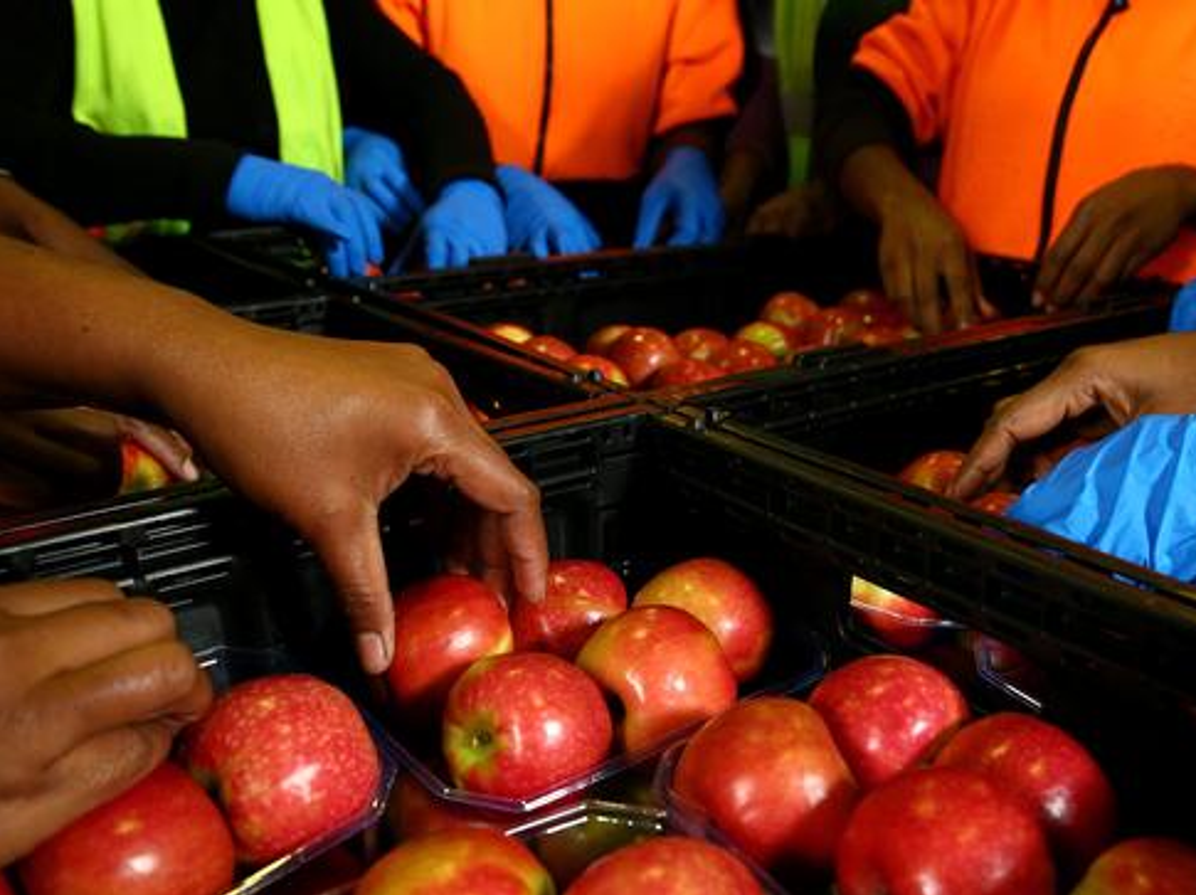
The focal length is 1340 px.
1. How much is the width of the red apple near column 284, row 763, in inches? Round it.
3 in
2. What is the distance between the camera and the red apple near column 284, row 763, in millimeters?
508 mm
